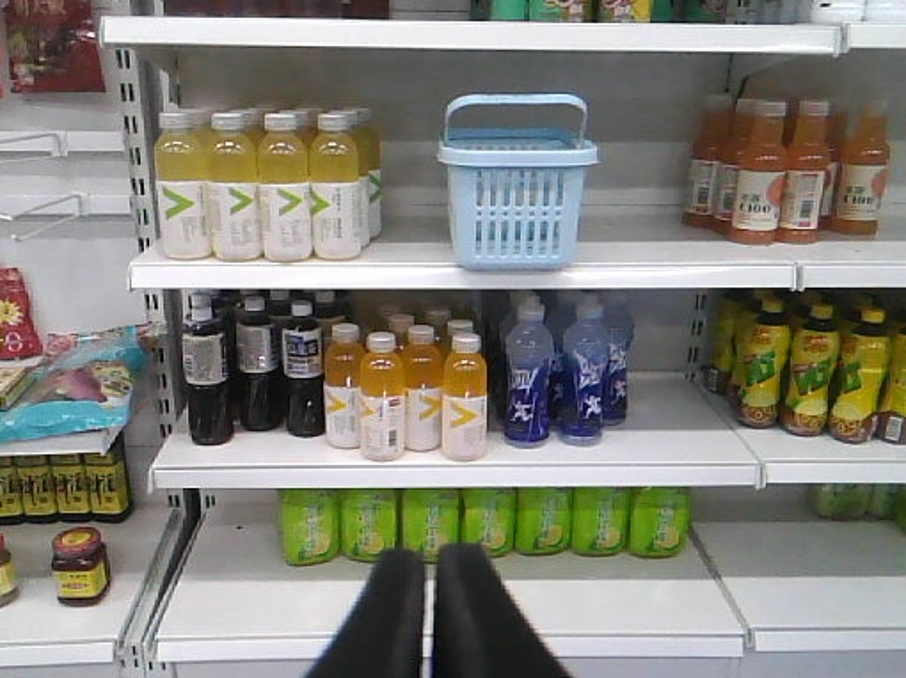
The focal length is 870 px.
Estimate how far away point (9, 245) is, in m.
1.465
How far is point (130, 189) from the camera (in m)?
1.433
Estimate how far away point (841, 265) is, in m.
1.185
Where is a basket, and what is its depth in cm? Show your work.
Position in the image: (519, 196)
Edges: (446, 181), (585, 181)
Size in the image = 585 − 446 = 139 px
Actual size ≈ 17.4 cm
Distance = focal length × actual size ÷ size in the image = 870 × 17.4 ÷ 139 = 108.9 cm
